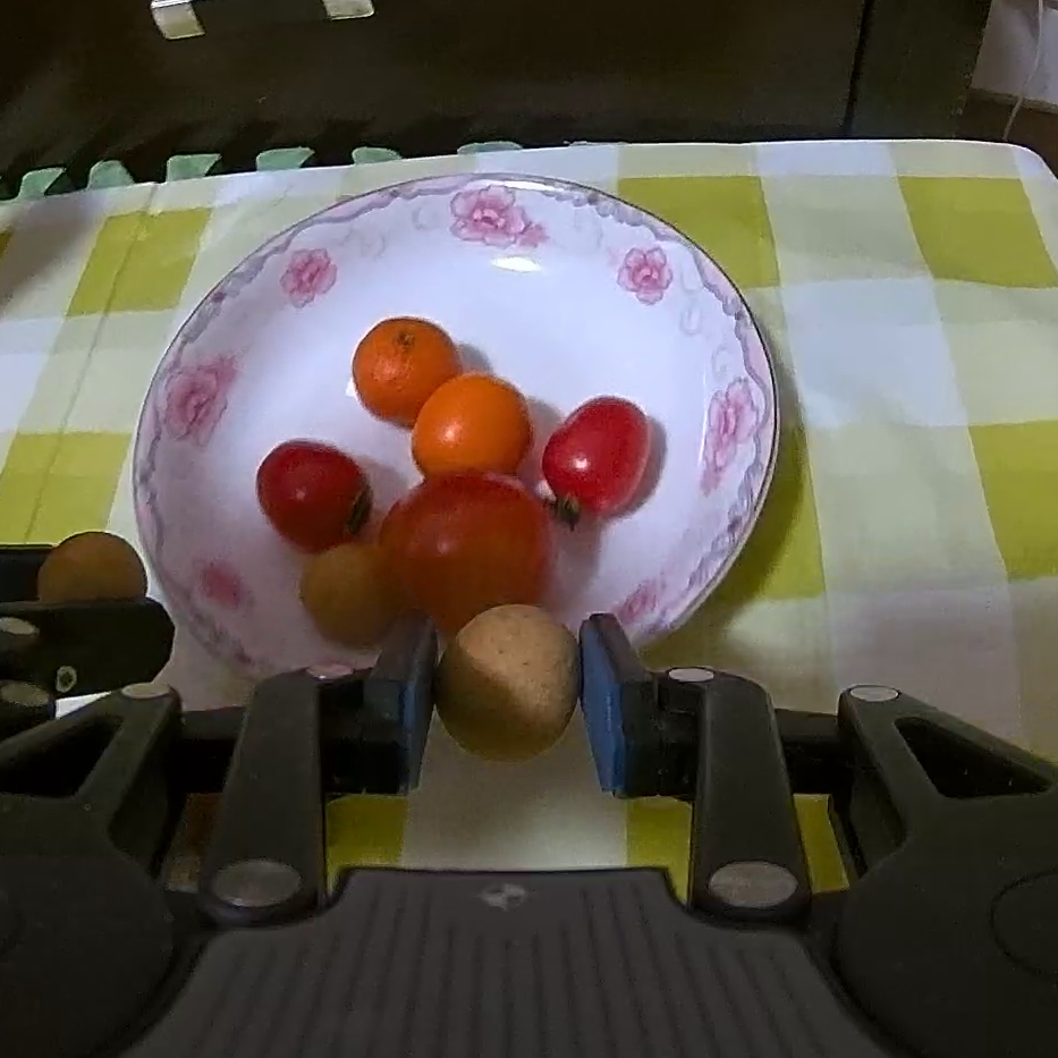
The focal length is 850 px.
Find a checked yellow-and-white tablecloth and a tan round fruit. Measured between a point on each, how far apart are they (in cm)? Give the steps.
Checked yellow-and-white tablecloth: at (1007, 354), depth: about 24.5 cm
Tan round fruit: at (508, 679), depth: about 12.7 cm
Offset in the image plane: about 17.9 cm
Depth offset = 24.5 - 12.7 = 11.8 cm
Distance = sqrt(offset in the image plane^2 + depth offset^2) = sqrt(17.9^2 + 11.8^2) = 21.4 cm
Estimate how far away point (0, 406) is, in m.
0.286
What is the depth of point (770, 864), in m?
0.060
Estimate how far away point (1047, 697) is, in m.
0.186
